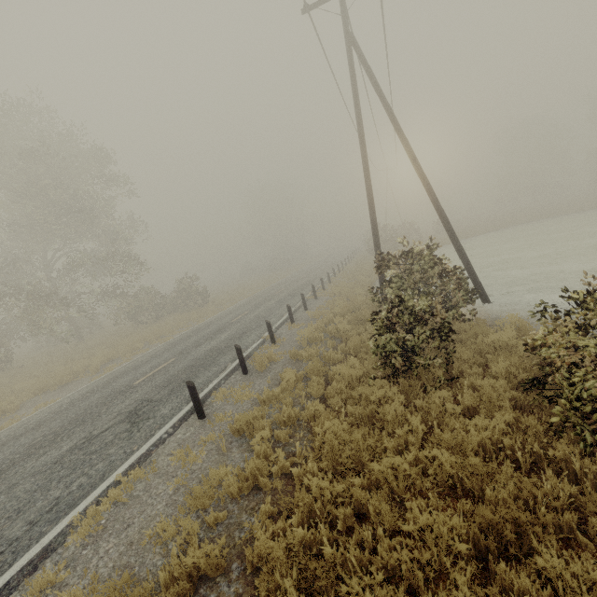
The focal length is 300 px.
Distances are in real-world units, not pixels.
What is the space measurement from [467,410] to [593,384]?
2193mm

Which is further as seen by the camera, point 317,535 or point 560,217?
point 560,217

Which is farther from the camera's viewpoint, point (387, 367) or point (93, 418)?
point (93, 418)

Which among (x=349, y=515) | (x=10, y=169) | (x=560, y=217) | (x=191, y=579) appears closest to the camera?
(x=191, y=579)

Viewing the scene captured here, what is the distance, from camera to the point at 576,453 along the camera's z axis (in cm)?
372

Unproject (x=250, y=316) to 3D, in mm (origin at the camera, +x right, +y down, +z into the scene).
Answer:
(-2882, 1091, 17906)

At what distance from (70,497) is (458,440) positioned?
6963 mm

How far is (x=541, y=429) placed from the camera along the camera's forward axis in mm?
4250

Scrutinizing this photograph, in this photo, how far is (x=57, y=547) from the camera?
4.71 m

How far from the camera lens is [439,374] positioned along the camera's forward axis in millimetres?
6527

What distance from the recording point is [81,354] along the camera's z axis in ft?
65.4

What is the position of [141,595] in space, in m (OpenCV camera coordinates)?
(-1.89, 3.58, 3.60)

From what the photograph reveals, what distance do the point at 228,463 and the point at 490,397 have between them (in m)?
4.97

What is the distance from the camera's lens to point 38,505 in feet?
18.3

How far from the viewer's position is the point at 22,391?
15.0m

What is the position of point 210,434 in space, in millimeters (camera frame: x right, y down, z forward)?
(-2041, 3142, 6910)

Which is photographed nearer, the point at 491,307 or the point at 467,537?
the point at 467,537

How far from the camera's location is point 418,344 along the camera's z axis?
6.27 meters

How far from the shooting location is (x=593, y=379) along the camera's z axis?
4055mm

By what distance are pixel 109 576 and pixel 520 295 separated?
1413 centimetres

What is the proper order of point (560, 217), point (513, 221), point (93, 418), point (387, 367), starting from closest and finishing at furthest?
point (387, 367)
point (93, 418)
point (560, 217)
point (513, 221)

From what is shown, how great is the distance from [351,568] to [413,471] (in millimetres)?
1618

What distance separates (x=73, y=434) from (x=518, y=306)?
47.4 feet
